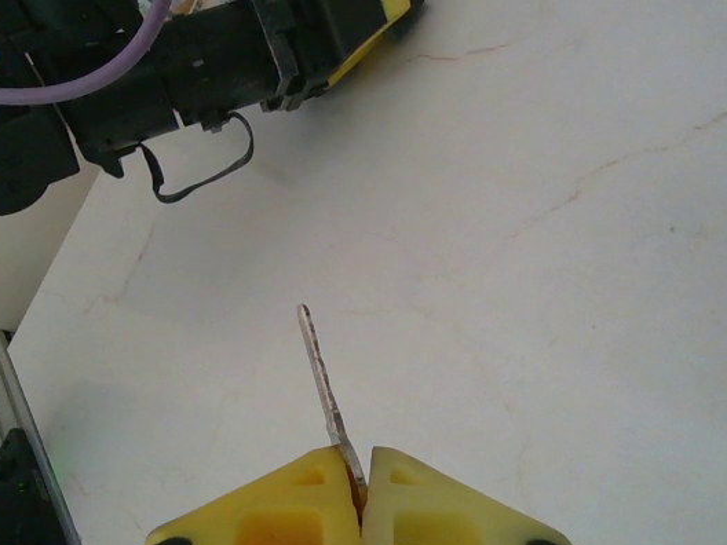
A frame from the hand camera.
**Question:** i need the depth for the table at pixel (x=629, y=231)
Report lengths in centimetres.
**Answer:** 22.2 cm

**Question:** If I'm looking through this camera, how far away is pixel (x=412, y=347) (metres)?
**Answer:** 0.268 m

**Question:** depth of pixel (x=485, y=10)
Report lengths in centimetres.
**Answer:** 31.8 cm

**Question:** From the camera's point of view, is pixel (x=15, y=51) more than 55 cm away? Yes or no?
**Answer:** no

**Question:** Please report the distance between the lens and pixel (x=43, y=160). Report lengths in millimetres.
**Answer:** 266 mm

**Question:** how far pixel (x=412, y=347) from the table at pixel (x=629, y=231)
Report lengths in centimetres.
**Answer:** 11.0 cm

